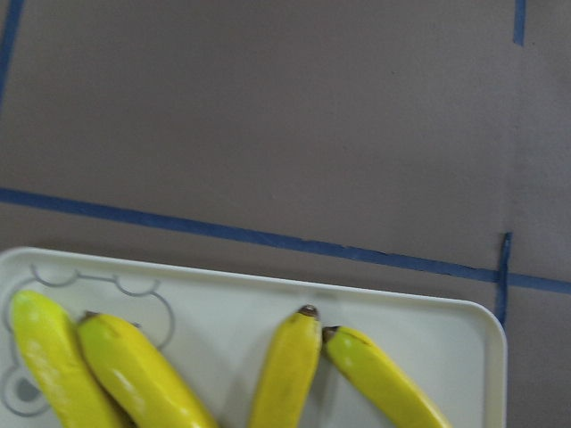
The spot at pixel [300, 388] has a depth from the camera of 244 mm.
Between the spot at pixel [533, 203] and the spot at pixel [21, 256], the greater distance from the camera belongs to the spot at pixel [533, 203].
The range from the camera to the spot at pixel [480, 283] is 316 mm.
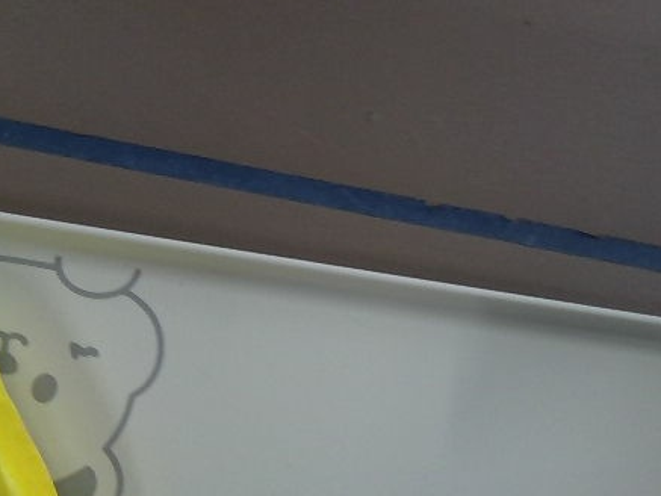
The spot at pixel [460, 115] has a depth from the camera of 296 mm.
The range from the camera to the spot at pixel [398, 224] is 288 mm.
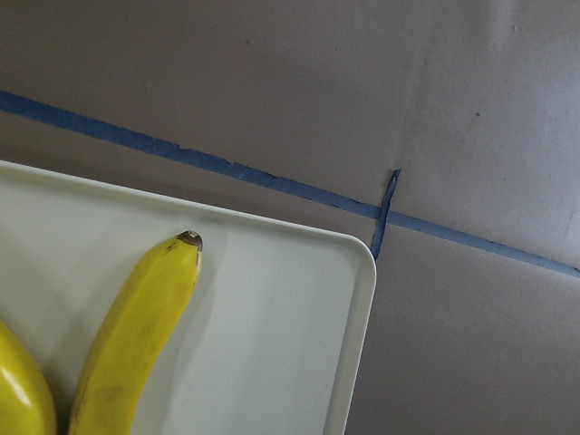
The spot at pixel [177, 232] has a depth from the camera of 260 mm.
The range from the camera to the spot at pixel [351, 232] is 324 mm.
